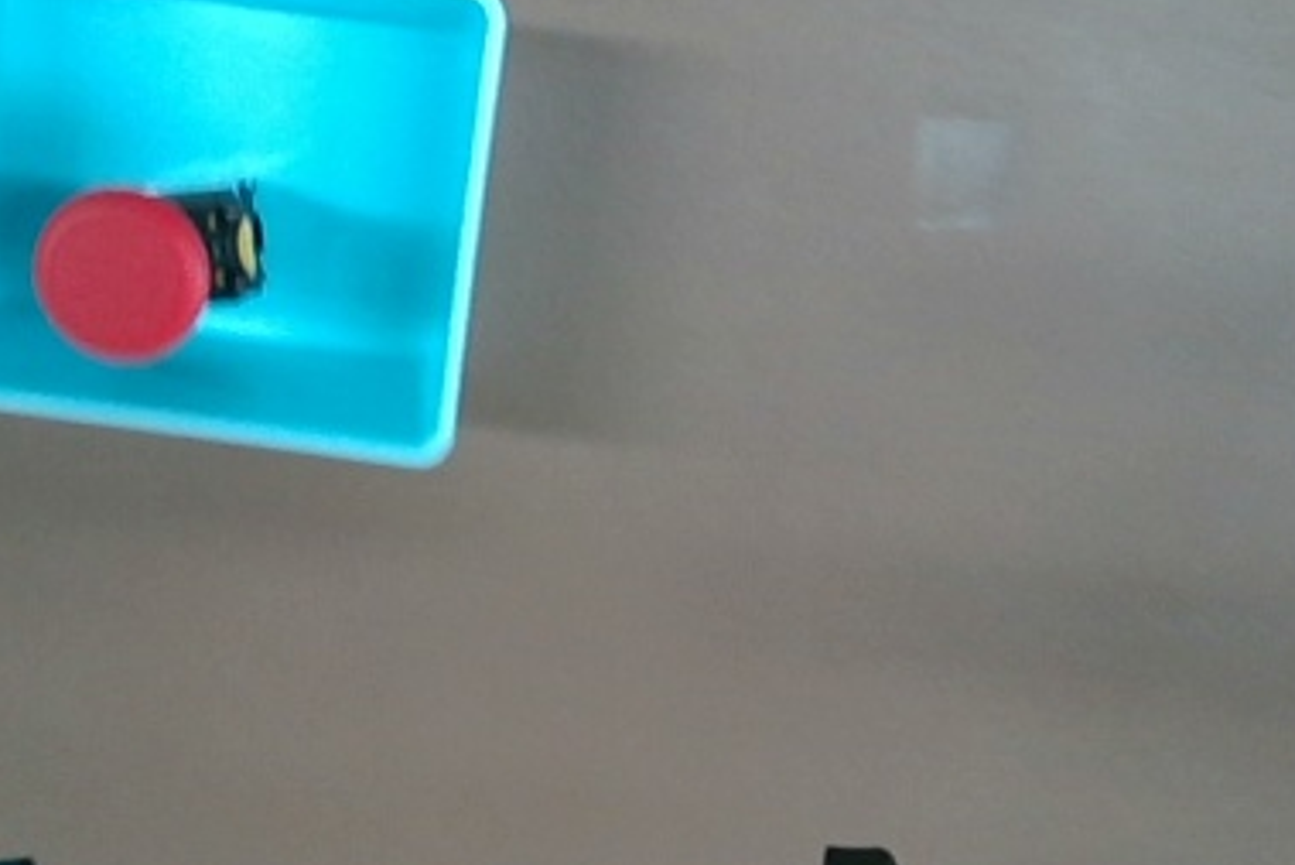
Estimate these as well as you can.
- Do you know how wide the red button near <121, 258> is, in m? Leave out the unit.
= 0.038
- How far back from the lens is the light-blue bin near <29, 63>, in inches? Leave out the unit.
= 13.9
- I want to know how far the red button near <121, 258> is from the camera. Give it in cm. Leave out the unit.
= 28.8
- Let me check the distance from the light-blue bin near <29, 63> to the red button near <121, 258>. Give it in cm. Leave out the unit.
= 9.9
